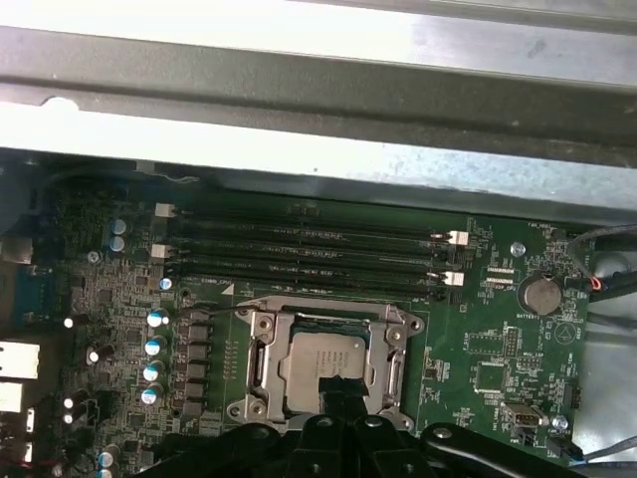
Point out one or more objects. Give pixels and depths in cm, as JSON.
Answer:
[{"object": "cpu", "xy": [323, 360], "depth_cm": 20.9}]

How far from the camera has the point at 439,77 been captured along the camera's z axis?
63 mm

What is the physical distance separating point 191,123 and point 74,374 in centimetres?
21.0

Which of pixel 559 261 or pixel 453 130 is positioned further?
pixel 559 261

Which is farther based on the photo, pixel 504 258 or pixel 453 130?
pixel 504 258

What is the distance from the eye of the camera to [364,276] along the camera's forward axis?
0.214 m

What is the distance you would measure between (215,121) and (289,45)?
0.198 m

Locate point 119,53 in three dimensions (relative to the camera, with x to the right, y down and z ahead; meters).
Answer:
(-0.031, -0.030, 0.062)

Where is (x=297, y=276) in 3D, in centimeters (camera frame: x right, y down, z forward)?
(-1.1, 1.8, 21.3)

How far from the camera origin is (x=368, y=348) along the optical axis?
0.691 feet

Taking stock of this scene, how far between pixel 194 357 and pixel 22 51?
17.4 cm

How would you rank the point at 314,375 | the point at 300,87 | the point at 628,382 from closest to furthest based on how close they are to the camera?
the point at 300,87 → the point at 314,375 → the point at 628,382

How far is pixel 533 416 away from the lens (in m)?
0.209

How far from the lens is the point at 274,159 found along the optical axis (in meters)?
0.064

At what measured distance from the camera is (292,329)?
211mm

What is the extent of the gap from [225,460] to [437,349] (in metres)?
0.152

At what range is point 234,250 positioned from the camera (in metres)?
0.213

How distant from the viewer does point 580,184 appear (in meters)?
0.066
